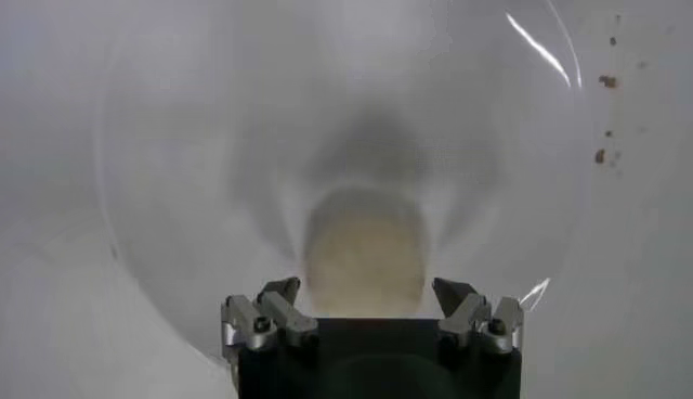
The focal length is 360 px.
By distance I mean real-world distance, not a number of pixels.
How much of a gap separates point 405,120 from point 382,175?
0.040 meters

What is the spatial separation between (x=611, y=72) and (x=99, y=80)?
1.177 feet

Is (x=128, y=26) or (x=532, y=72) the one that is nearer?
(x=128, y=26)

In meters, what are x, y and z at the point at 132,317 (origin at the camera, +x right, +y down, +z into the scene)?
(-0.148, 0.079, 0.239)

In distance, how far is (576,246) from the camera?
26.7 cm

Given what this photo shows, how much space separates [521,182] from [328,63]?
160 mm

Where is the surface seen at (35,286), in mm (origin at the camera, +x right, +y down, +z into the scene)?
(-207, 56, 231)

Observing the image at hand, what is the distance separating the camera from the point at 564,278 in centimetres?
26.8

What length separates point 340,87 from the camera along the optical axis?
236mm

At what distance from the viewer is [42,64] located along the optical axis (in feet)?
0.724

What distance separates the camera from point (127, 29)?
20.7 centimetres

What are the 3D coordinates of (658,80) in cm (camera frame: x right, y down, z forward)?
(23.5, -9.1, 26.8)

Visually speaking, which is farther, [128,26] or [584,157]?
[584,157]

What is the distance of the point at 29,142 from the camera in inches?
8.80

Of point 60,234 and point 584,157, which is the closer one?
point 60,234

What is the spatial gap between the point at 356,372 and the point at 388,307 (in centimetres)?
12.4

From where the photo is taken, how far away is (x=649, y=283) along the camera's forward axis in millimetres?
282

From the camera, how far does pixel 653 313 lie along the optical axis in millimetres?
286

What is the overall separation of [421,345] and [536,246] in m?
0.159

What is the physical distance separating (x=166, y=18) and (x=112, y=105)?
0.061 metres

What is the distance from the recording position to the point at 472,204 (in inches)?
10.05
